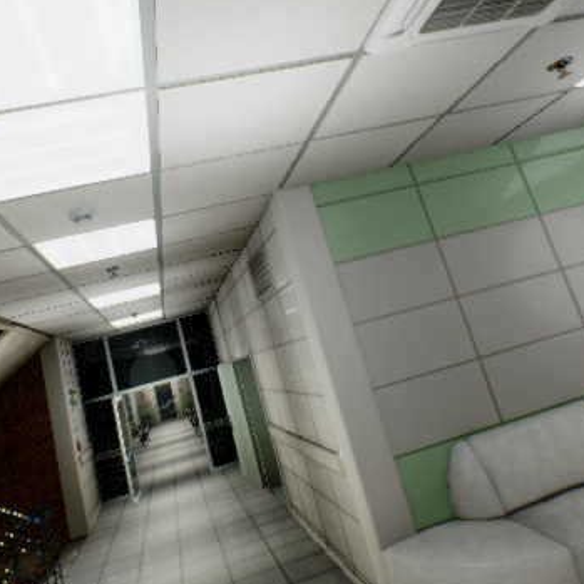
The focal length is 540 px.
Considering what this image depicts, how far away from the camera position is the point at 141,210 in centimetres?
380

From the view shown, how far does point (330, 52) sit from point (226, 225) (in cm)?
277

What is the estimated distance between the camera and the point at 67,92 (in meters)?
2.03

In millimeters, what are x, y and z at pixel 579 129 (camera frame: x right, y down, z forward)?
(2637, -1544, 5137)

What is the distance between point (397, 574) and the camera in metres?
3.94

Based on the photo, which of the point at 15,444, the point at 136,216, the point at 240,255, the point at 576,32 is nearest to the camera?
the point at 576,32

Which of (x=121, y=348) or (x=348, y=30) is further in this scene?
(x=121, y=348)

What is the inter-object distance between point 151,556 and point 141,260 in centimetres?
407

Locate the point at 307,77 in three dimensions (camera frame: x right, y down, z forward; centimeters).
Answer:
(7, -106, 253)

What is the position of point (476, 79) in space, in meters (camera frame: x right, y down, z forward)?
(1.09, -1.29, 3.20)

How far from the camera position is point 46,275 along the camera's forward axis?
4.90m

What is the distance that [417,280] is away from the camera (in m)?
4.54

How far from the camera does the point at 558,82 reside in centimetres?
370

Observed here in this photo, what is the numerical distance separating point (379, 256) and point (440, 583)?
222 cm

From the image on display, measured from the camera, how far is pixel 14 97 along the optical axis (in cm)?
195

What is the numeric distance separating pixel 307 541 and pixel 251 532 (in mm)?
1029

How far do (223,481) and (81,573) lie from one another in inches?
142

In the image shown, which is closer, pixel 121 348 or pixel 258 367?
pixel 258 367

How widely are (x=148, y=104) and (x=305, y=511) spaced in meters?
5.49

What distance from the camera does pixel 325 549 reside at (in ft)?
19.6

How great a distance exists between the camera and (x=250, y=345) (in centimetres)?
760

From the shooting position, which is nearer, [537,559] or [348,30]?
[348,30]

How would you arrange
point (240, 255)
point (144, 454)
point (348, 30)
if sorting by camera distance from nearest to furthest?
point (348, 30)
point (240, 255)
point (144, 454)
